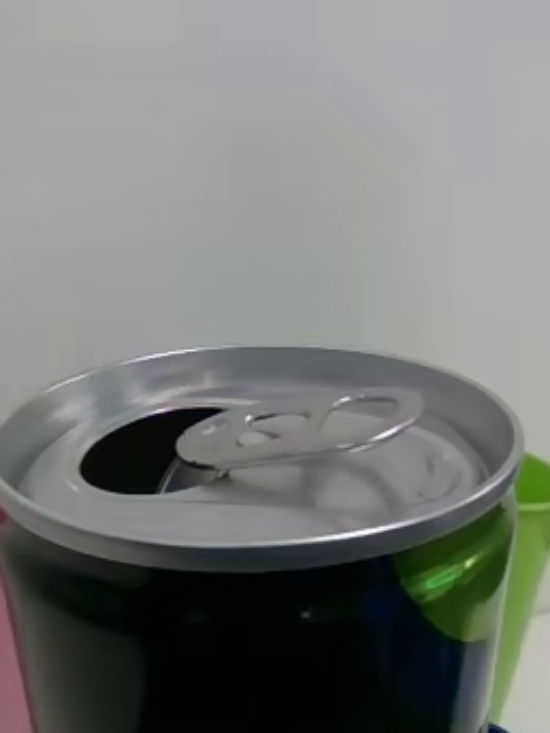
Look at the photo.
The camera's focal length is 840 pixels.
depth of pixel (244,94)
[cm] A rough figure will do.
Maybe 50 cm.
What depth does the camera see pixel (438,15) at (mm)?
About 562 mm.
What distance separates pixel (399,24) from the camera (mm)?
Pixel (399,24) sits about 549 mm away.
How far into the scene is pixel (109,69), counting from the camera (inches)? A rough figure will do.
The depth is 18 in.
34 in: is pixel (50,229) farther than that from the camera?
no
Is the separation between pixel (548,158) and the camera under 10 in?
no
